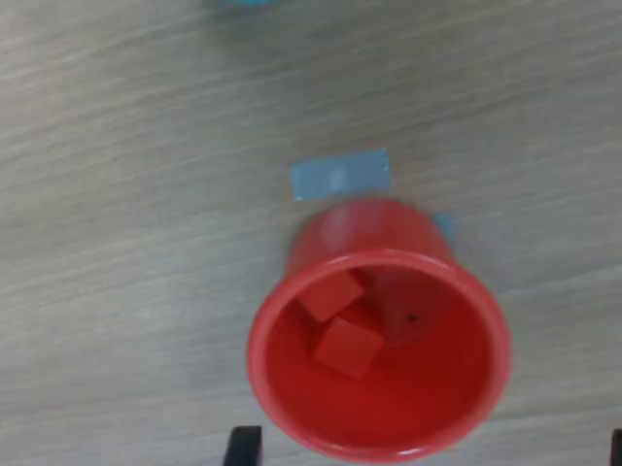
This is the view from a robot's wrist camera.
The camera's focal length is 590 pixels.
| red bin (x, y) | column 380, row 353 |
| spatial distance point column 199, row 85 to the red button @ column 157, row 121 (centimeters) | Red button not found. |
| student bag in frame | No. |
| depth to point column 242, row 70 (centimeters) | 24.5 |
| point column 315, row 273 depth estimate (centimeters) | 20.1 |
